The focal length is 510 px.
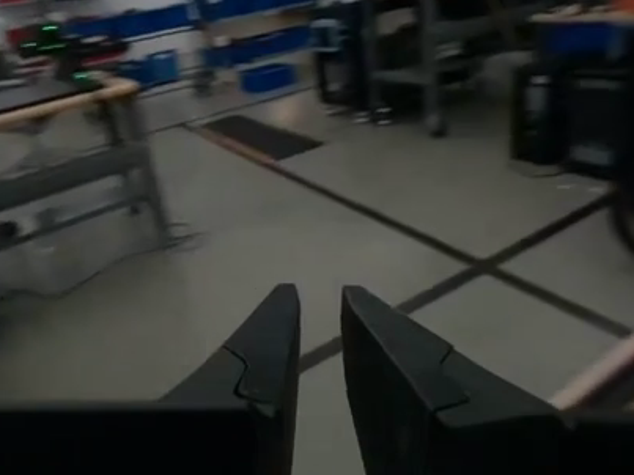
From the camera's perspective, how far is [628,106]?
2448 mm

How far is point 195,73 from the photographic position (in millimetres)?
4959

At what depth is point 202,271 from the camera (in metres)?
2.36

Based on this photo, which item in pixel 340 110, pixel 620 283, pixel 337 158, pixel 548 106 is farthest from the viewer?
pixel 340 110

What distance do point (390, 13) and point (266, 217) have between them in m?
2.01

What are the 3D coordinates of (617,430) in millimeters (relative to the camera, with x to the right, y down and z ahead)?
(21, 14, 37)

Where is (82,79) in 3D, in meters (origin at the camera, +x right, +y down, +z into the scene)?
(-1.142, -0.770, 2.385)

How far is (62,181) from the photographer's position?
2293 millimetres

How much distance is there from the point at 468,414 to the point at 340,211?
2.69 m

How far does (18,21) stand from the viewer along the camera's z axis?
4293 millimetres

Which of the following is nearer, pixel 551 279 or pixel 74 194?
pixel 551 279

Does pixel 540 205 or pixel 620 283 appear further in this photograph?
pixel 540 205

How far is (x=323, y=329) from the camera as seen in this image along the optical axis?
1891 millimetres

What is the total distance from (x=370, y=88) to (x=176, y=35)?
7.005ft

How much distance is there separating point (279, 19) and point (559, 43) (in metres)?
2.91

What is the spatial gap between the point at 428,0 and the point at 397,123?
2.938 feet

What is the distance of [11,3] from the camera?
421.9 cm

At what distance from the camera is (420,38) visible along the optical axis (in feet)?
11.84

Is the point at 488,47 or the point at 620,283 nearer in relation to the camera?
the point at 620,283

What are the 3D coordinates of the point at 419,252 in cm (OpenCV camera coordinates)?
(45.0, 6.5, 230.0)

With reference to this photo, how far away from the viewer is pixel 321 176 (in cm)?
318.9

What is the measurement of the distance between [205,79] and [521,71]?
3175mm

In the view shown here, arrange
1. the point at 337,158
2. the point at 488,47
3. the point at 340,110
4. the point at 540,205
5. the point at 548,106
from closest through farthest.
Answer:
1. the point at 540,205
2. the point at 548,106
3. the point at 337,158
4. the point at 488,47
5. the point at 340,110
